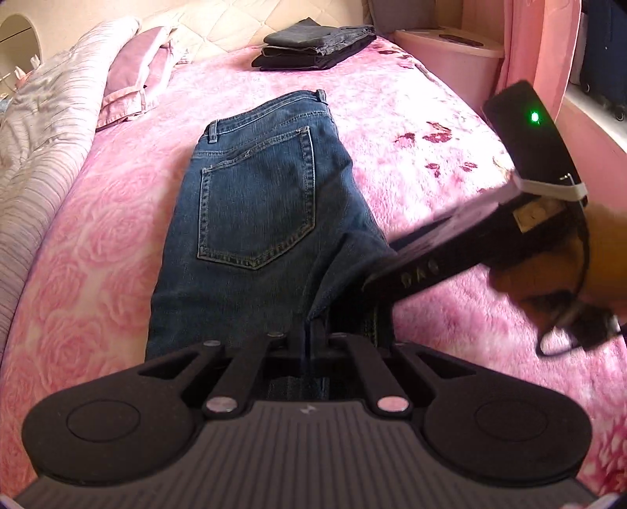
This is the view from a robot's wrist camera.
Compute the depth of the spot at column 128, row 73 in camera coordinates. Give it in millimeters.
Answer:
Roughly 519 millimeters.
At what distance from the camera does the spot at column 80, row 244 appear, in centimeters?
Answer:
Approximately 34.5 centimeters.
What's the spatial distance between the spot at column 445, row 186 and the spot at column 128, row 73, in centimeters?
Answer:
The distance is about 73.8 centimeters.
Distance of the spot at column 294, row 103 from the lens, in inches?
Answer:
14.4 inches, roughly.
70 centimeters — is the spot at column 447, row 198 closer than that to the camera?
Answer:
Yes.
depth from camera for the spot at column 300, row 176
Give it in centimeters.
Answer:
Close to 30.9 centimeters.
